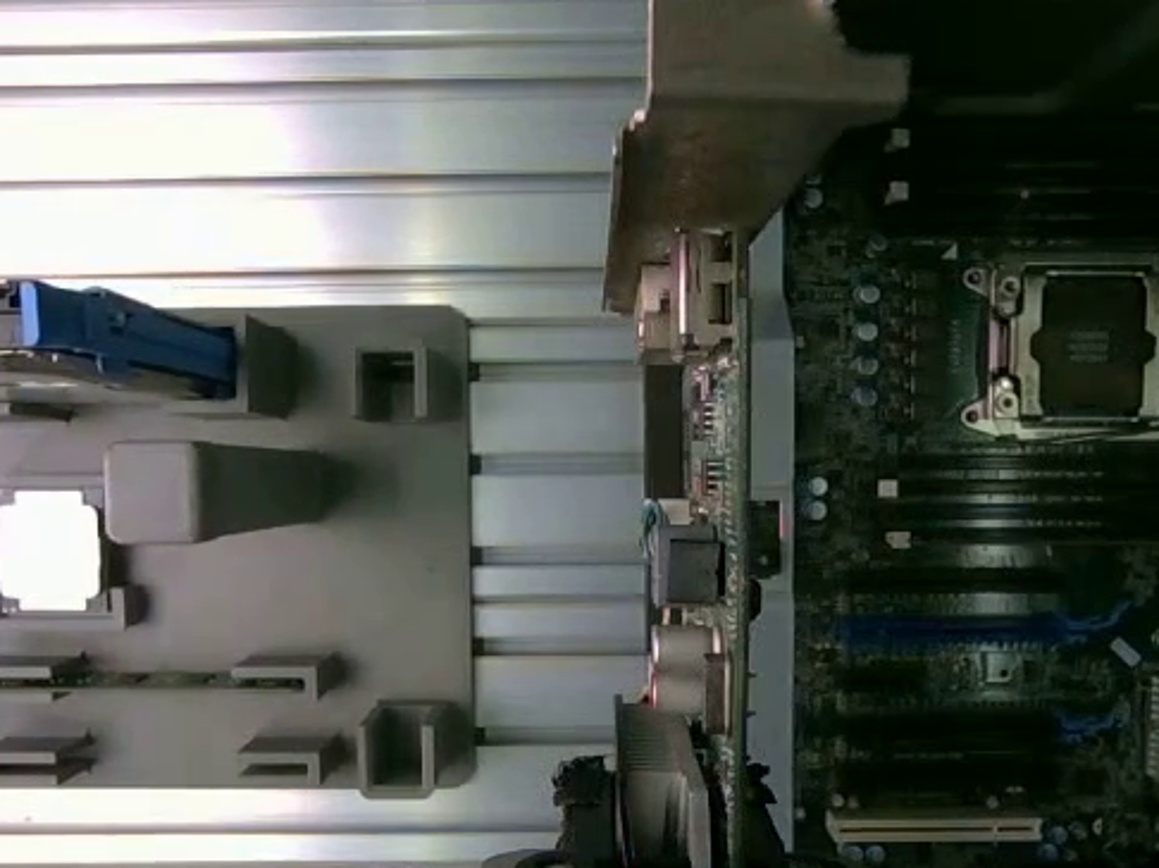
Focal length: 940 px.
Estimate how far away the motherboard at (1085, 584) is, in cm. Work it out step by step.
Actual span ~ 30.5 cm
Edges: (1080, 123), (1088, 860)
Span in the image = sqrt((1088 - 1080)**2 + (860 - 123)**2) = 737 px
Depth = focal length * actual span / span in the image = 940 * 30.5 / 737 = 38.9 cm
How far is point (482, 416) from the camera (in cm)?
40.5
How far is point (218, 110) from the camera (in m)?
0.398
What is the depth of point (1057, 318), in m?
0.379
